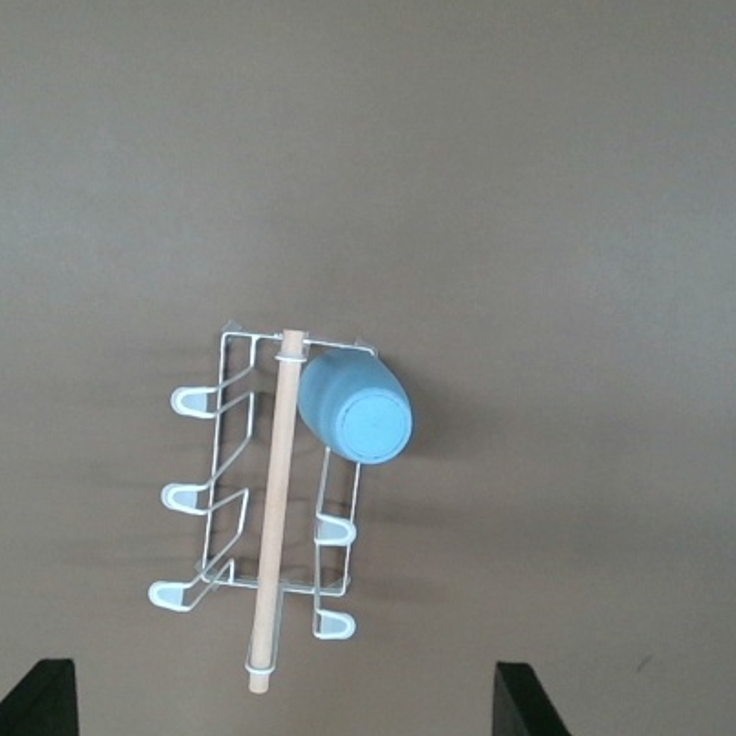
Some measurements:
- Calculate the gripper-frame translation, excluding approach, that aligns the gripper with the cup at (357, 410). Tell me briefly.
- 1.1 in to the right and 2.1 in up, roughly.
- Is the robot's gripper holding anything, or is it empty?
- Empty
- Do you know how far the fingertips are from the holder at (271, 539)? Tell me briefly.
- Around 12.1 in, I'd say.
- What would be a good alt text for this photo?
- A wire rack with a wooden rod and a cup on it, seen from above between two dark gripper fingers.
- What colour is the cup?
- Light blue
